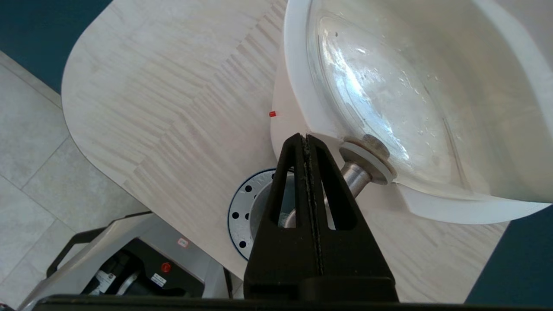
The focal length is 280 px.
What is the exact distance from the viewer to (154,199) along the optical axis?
0.368m

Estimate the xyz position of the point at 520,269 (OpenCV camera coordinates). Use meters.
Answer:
(0.586, 0.272, 0.661)

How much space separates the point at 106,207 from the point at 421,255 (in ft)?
3.742

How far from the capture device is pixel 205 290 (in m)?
0.846

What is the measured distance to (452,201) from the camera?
5.80 inches

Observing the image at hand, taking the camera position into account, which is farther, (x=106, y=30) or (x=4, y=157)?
(x=4, y=157)

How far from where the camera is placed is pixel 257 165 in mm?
380

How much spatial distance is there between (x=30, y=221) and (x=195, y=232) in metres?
1.140

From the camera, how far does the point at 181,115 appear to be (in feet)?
1.260

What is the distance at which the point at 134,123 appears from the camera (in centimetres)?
38.0

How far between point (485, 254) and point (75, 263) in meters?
1.037

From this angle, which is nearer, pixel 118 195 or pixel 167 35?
pixel 167 35

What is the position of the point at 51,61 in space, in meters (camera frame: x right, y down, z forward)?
(-0.564, -0.237, 0.678)

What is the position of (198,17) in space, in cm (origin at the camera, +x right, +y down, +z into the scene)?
(-11.8, -20.4, 40.5)

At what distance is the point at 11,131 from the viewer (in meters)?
1.126

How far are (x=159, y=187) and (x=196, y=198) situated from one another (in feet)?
0.170

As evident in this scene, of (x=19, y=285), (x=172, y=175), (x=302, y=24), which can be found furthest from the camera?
(x=19, y=285)

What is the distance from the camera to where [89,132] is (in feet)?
1.231

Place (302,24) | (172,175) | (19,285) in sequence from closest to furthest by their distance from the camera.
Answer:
1. (302,24)
2. (172,175)
3. (19,285)

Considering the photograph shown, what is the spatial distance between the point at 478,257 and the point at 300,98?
392 millimetres

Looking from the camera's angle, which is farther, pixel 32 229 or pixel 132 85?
pixel 32 229

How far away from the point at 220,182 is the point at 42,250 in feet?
3.742

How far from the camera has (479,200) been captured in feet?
0.484
